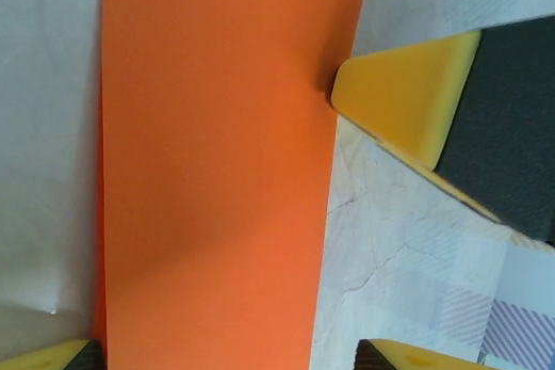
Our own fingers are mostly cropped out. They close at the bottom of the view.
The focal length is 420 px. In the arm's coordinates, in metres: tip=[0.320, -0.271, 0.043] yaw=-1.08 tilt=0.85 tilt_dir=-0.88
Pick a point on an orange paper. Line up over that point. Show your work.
Orange paper: pixel (227, 38)
Where the gripper would land: (163, 324)
Offset right in the picture ≈ 0.024 m
Offset up in the picture ≈ 0.069 m
Picture right, in the arm's axes = (cos(yaw), sin(yaw)) = (cos(-1.08), sin(-1.08)) = (0.471, -0.882)
Picture up, in the arm's axes = (-sin(yaw), cos(yaw)) = (0.882, 0.471)
Move = offset right * picture right + offset up * picture up = 0.024 * (0.471, -0.882) + 0.069 * (0.882, 0.471) = (0.072, 0.011) m
Target = tip + move = (0.320, -0.271) + (0.072, 0.011) = (0.392, -0.260) m
Length of the move = sqrt(0.072^2 + 0.011^2) = 0.073 m
Already lined up (within 0.02 m)? 0.073 >= 0.02, so no
